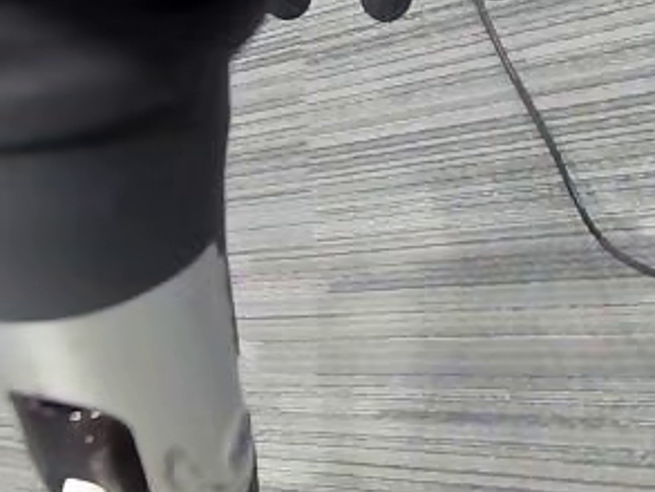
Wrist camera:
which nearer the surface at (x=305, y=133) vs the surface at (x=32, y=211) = the surface at (x=32, y=211)
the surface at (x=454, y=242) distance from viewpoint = 62.1 cm
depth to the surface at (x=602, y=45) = 57.6 cm
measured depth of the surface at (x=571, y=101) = 58.5 cm
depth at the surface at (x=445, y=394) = 61.9 cm
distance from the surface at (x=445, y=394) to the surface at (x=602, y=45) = 33.3 cm
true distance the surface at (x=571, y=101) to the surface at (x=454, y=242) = 15.9 cm
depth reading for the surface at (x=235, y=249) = 72.9 cm
